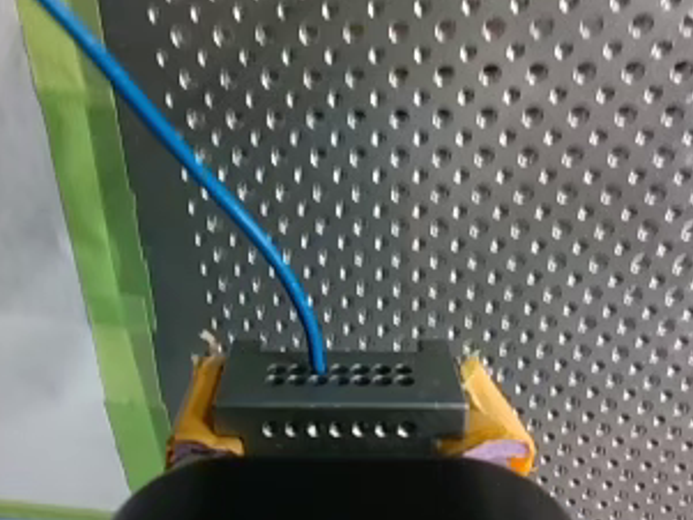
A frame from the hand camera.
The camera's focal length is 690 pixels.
Input: Tell me which of the spot at pixel (x=634, y=323) and the spot at pixel (x=452, y=100) is more distant from the lens. Tell me briefly.
Output: The spot at pixel (x=634, y=323).
Input: Tell me which of the spot at pixel (x=153, y=139) and the spot at pixel (x=353, y=355) is more distant from the lens. Tell me briefly.
Output: The spot at pixel (x=153, y=139).
Input: Estimate the distance that separates the spot at pixel (x=353, y=355) and the spot at pixel (x=634, y=323). [metres] Answer in a sentence.
Output: It's about 0.296m.
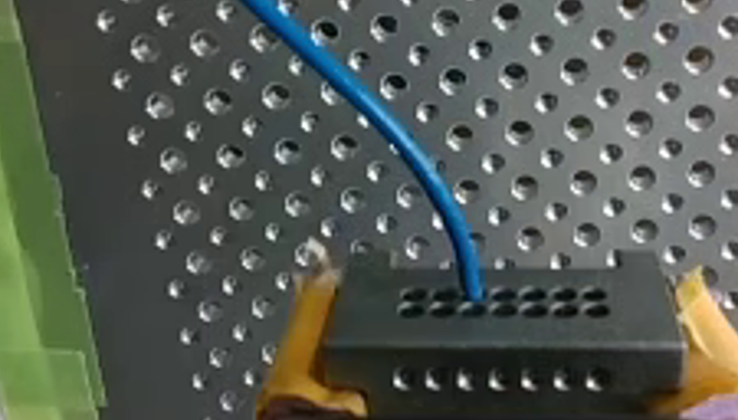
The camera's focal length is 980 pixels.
Input: Estimate the distance that separates the spot at pixel (x=106, y=221) and the spot at pixel (x=244, y=80). [metres] Answer in a sentence.
Output: It's about 0.076m.
